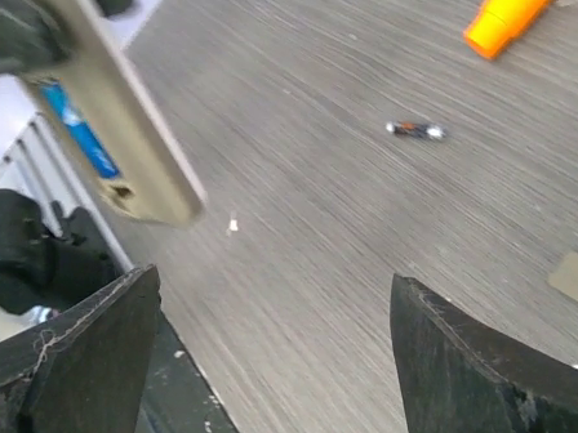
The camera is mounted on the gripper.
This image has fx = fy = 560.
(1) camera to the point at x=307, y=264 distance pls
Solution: About 42.0 centimetres
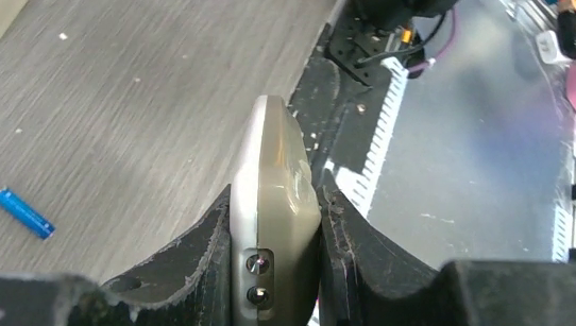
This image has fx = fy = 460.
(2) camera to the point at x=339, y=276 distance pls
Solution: About 8.3 centimetres
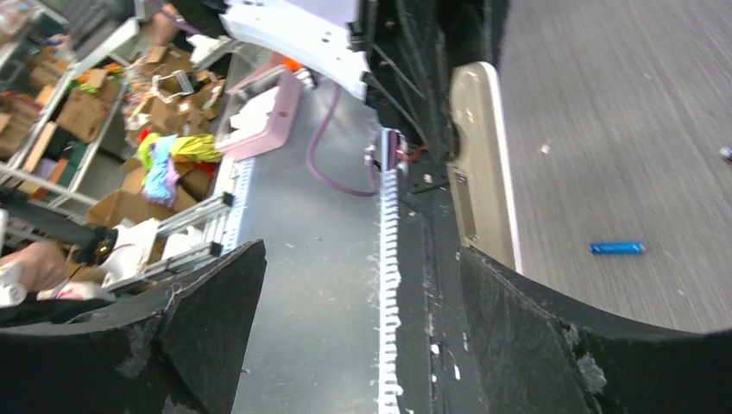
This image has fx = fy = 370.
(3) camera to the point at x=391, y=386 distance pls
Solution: About 42.3 centimetres
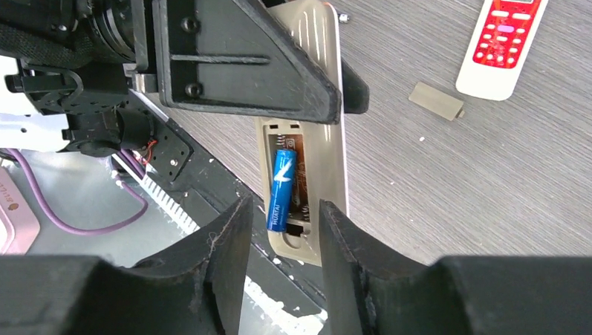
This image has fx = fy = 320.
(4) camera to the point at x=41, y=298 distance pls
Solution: About 3.1 centimetres
